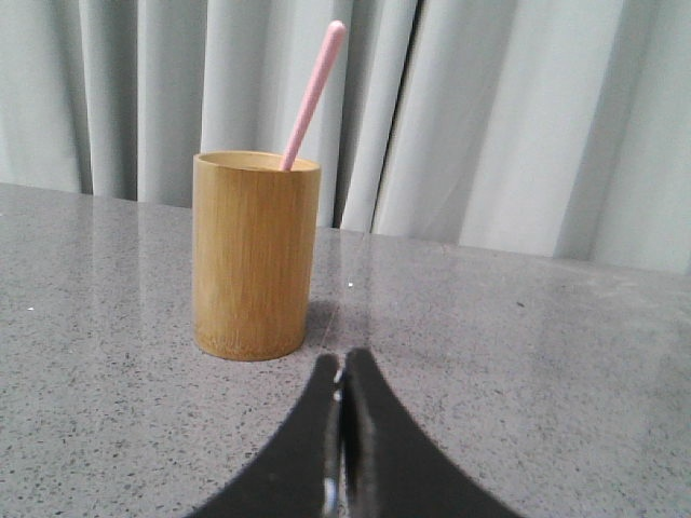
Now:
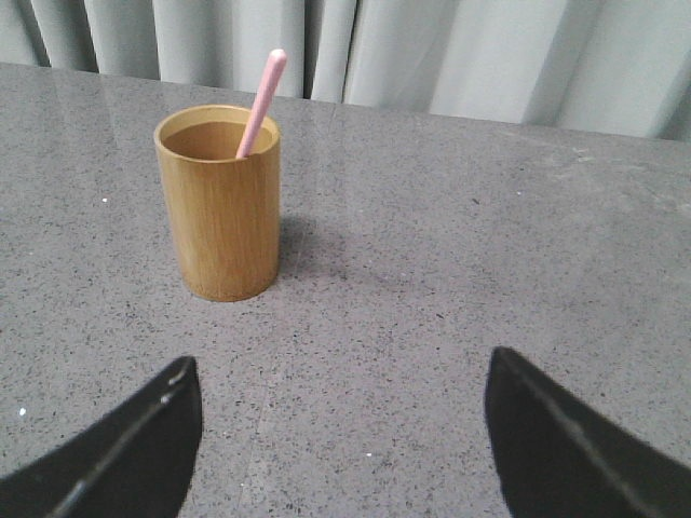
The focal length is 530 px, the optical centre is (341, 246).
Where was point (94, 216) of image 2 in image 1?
[107, 287]
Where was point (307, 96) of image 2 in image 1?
[336, 226]
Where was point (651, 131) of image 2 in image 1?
[688, 269]
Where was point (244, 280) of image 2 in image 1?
[267, 330]
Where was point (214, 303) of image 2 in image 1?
[227, 361]
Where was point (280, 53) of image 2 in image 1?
[336, 25]
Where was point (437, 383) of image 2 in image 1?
[507, 455]
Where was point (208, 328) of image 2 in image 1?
[219, 382]
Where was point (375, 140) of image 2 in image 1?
[405, 257]
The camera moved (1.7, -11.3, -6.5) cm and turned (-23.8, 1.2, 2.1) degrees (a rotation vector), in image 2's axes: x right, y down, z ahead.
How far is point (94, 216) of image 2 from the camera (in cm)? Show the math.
Match in image 1: (107, 287)
Lens distortion: small
With the camera's turn undone = (107, 287) rotated by (23.8, -1.2, -2.1) degrees = (78, 69)
Shift in y = 69 - 216 = -147 px
Pixels from centre = 69 - 246 = -177 px
Depth = (focal length · move down - pixels from centre · move ahead) / shift = (530 · (-11.3) - (-177) · (-6.5)) / (-147) = (-5989 - 1150.5) / (-147) = -7139.5 / (-147) = 48.6 cm
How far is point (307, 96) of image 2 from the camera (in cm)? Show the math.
Match in image 1: (336, 226)
Lens distortion: small
With the camera's turn undone = (336, 226) rotated by (23.8, -1.2, -2.1) degrees = (318, -12)
Shift in y = -12 - 96 = -108 px
Pixels from centre = -12 - 246 = -258 px
Depth = (focal length · move down - pixels from centre · move ahead) / shift = (530 · (-11.3) - (-258) · (-6.5)) / (-108) = (-5989 - 1677) / (-108) = -7666 / (-108) = 71.0 cm
